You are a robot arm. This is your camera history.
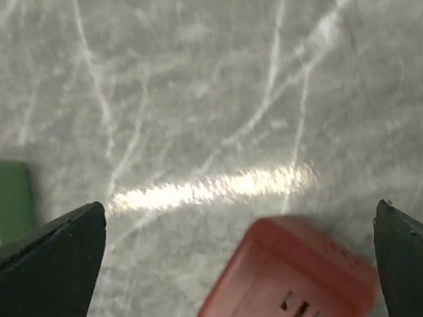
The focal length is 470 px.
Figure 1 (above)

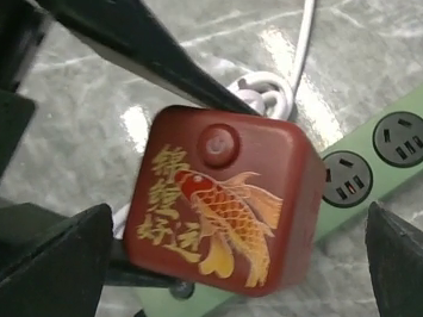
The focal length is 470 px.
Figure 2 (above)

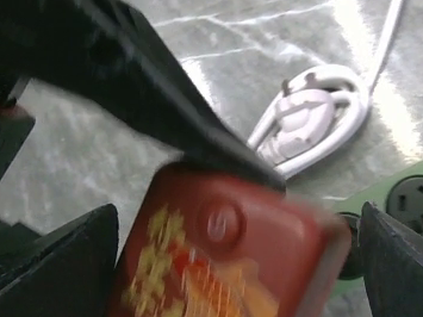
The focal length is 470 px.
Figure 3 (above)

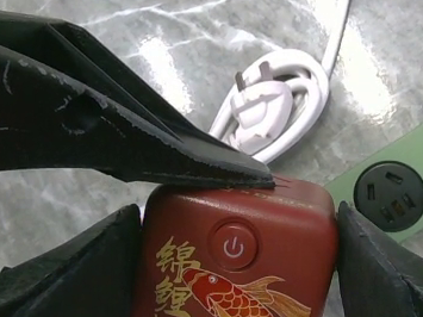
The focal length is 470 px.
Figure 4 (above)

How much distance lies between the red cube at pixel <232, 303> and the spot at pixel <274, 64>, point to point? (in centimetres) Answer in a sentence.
The actual distance between the red cube at pixel <232, 303> and the spot at pixel <274, 64> is close to 16.9 cm.
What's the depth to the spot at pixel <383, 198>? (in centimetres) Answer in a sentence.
The z-distance from the camera to the spot at pixel <383, 198> is 23.5 cm.
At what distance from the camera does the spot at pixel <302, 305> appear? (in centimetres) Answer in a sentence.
The distance between the lens and the spot at pixel <302, 305> is 12.7 cm.
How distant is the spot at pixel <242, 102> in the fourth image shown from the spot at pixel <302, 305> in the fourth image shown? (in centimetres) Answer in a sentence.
The Euclidean distance from the spot at pixel <302, 305> in the fourth image shown to the spot at pixel <242, 102> in the fourth image shown measures 14.6 cm.
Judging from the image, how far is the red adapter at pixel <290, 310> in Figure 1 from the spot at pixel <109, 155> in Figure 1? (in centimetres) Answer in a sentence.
The real-world distance between the red adapter at pixel <290, 310> in Figure 1 and the spot at pixel <109, 155> in Figure 1 is approximately 15.7 cm.
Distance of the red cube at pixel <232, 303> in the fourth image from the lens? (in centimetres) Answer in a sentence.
The depth of the red cube at pixel <232, 303> in the fourth image is 13.0 cm.
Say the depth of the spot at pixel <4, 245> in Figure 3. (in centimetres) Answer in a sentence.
Relative to the camera, the spot at pixel <4, 245> in Figure 3 sits at a depth of 15.2 cm.
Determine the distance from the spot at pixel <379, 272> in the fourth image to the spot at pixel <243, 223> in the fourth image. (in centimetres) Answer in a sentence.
In the real scene, the spot at pixel <379, 272> in the fourth image and the spot at pixel <243, 223> in the fourth image are separated by 4.4 cm, point to point.
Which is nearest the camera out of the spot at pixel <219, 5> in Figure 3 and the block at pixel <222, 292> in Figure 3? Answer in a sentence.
Checking the spot at pixel <219, 5> in Figure 3 against the block at pixel <222, 292> in Figure 3, the one with less depth is the block at pixel <222, 292> in Figure 3.
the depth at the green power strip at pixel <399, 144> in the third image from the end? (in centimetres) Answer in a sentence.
Relative to the camera, the green power strip at pixel <399, 144> in the third image from the end sits at a depth of 28.5 cm.
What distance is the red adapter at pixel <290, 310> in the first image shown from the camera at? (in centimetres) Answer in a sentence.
The distance from the camera to the red adapter at pixel <290, 310> in the first image shown is 17.9 cm.
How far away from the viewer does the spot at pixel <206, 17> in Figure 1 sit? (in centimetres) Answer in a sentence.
Measured from the camera, the spot at pixel <206, 17> in Figure 1 is 27.1 cm away.
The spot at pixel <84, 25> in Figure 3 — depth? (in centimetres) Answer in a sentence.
The distance between the lens and the spot at pixel <84, 25> in Figure 3 is 9.2 cm.
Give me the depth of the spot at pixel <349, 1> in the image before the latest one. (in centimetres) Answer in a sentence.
Measured from the camera, the spot at pixel <349, 1> in the image before the latest one is 30.0 cm away.
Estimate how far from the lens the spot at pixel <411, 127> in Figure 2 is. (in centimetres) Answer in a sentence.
The spot at pixel <411, 127> in Figure 2 is at a depth of 28.5 cm.
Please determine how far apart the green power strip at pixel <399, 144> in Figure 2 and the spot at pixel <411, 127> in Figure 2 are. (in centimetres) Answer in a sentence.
Measured point to point, the green power strip at pixel <399, 144> in Figure 2 and the spot at pixel <411, 127> in Figure 2 are 1.3 cm apart.
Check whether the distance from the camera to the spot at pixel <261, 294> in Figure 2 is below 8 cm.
No.
